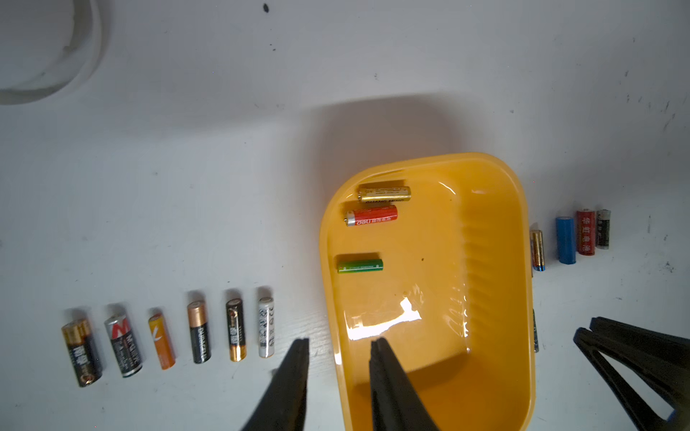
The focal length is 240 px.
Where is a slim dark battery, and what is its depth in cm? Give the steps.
Location: (197, 307)
Opposite edges: (195, 301), (202, 362)
Span in pixels = √((202 - 195)² + (362 - 301)²) = 61 px
True span ≈ 5.1 cm
Depth = focal length × true span / span in pixels = 240 × 5.1 / 61 = 20.1 cm
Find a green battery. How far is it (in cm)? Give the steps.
Location: (360, 265)
Opposite edges: (338, 268), (382, 264)
Span in pixels = √((382 - 338)² + (268 - 264)²) = 44 px
True span ≈ 4.3 cm
Depth = focal length × true span / span in pixels = 240 × 4.3 / 44 = 23.5 cm
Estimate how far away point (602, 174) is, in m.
0.279
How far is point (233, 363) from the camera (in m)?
0.226
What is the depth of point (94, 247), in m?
0.198
